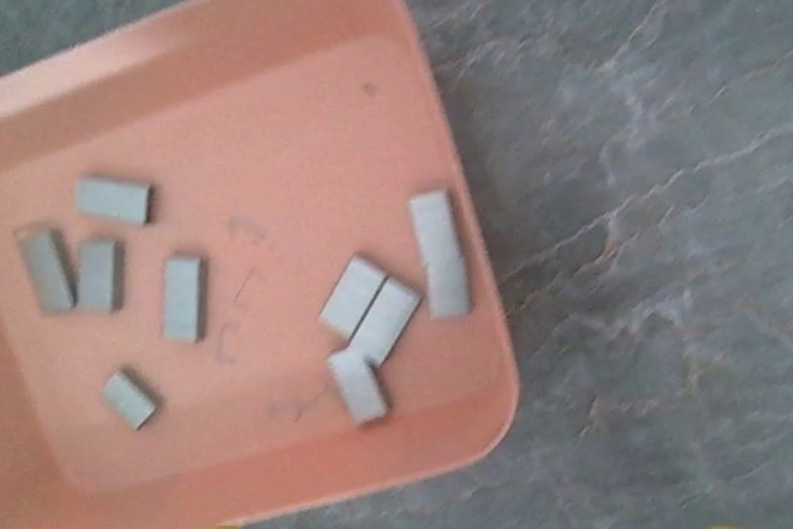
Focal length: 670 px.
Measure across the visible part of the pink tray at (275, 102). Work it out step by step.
True size: about 13.4 cm
Opposite edges: (111, 34), (241, 522)
Size in pixels = sqrt((241 - 111)^2 + (522 - 34)^2) = 505 px
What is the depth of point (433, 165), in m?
0.205
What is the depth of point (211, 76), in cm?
20.6
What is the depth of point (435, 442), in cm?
19.3
